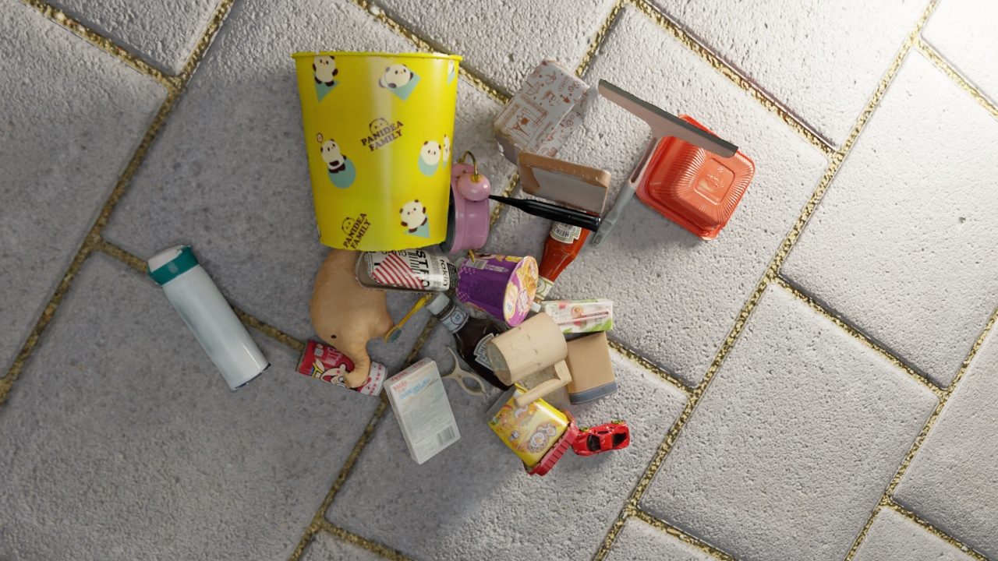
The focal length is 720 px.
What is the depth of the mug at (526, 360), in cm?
112.9
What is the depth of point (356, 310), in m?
1.039
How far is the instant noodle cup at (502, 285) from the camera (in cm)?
111.6
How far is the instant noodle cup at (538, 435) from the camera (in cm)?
117.9
